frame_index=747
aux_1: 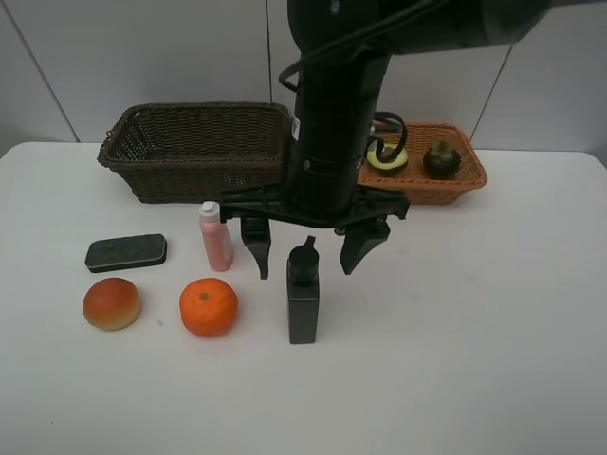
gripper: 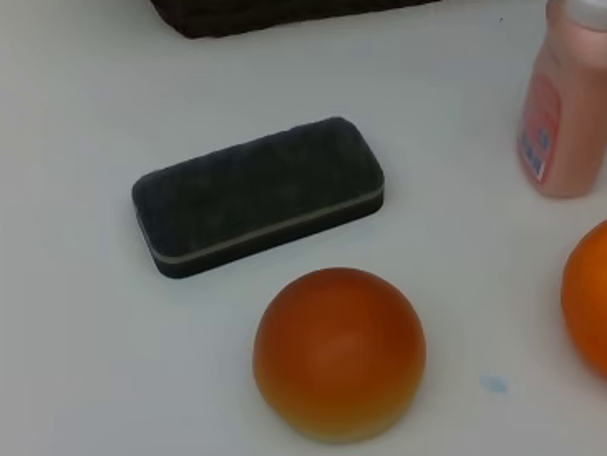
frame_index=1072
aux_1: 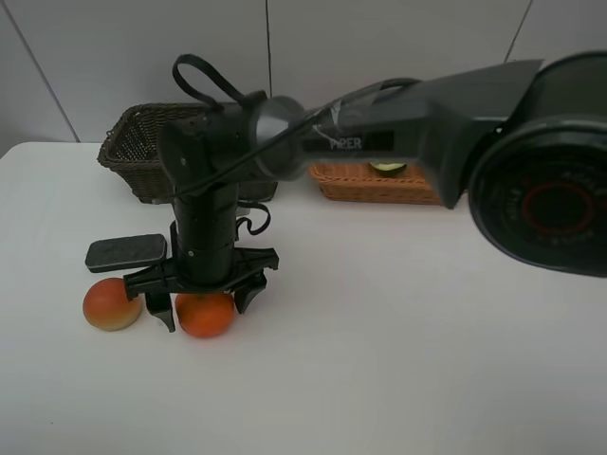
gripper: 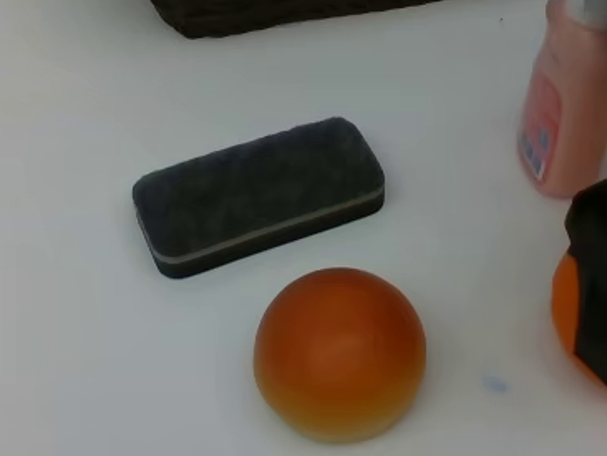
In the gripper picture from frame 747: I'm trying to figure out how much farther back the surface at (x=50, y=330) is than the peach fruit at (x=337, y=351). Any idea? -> The surface at (x=50, y=330) is 6.0 centimetres farther back.
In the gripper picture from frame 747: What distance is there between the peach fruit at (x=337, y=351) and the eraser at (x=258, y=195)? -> Approximately 10.4 centimetres.
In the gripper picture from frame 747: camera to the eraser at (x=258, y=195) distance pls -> Its depth is about 42.0 centimetres.
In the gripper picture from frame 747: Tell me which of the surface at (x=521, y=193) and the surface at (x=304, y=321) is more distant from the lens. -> The surface at (x=521, y=193) sits farther back.
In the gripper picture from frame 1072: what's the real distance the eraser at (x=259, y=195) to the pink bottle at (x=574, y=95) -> About 14.4 centimetres apart.
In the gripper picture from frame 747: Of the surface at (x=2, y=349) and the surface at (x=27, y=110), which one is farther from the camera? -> It would be the surface at (x=27, y=110).
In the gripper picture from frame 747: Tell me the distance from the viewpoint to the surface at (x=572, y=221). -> Around 43.3 centimetres.
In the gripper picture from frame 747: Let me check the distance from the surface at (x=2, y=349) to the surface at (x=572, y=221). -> About 24.1 centimetres apart.
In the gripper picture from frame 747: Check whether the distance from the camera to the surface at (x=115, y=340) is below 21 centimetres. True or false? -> False.
